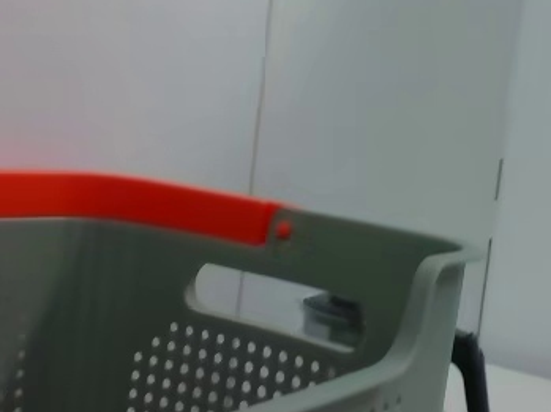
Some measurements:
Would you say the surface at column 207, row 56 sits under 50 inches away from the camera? Yep.
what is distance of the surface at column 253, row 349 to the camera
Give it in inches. I'd say 19.4 inches.
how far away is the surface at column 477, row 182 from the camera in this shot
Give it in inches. 38.4 inches.
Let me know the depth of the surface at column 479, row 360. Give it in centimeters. 60.0 centimeters or so.
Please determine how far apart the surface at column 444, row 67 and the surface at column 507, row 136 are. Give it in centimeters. Looks like 14.1 centimeters.
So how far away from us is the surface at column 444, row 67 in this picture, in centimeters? Close to 88.5 centimeters.
